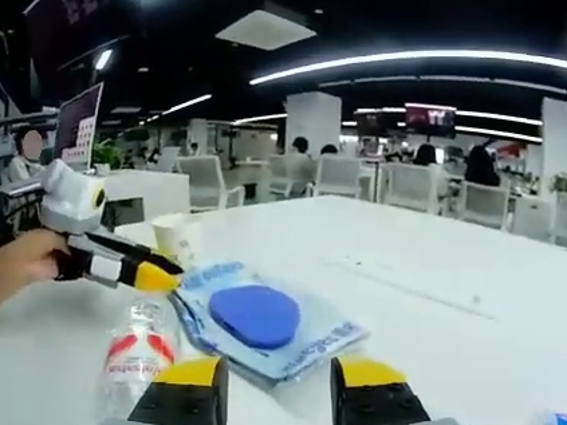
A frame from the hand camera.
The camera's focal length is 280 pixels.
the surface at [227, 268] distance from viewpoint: 1.1 ft
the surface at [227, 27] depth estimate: 10.3 ft
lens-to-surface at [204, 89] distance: 16.1 ft
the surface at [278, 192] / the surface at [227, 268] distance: 10.6 ft
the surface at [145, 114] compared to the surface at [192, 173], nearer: The surface at [192, 173]
